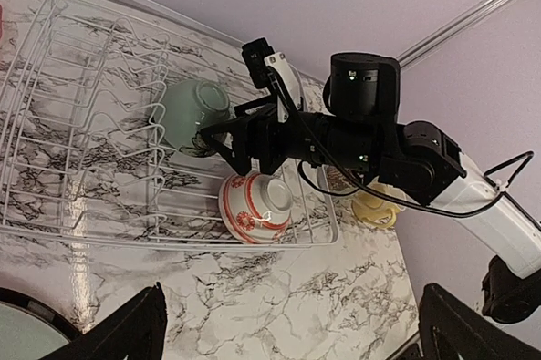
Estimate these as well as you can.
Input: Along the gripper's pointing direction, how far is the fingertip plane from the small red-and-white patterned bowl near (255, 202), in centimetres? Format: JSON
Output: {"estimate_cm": 25.6}
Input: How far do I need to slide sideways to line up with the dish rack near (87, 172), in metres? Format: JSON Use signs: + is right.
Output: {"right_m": -0.238}
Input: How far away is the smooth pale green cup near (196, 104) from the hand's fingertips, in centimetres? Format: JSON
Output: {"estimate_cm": 31.9}
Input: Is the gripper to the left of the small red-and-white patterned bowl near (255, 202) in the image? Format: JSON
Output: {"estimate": false}
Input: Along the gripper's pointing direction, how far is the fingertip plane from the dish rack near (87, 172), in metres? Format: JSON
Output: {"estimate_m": 0.204}
